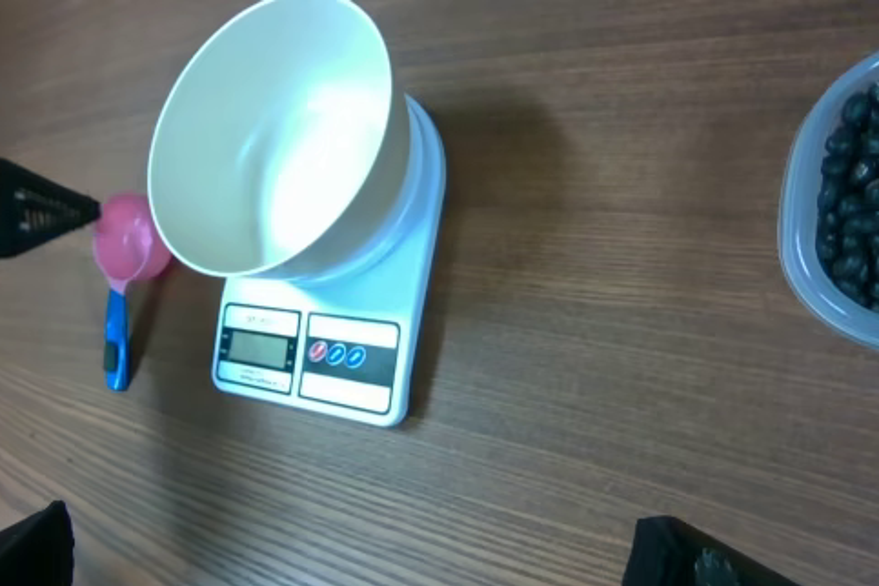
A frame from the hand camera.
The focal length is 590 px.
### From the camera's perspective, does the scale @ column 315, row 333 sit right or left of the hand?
left

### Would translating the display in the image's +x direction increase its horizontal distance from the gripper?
nope

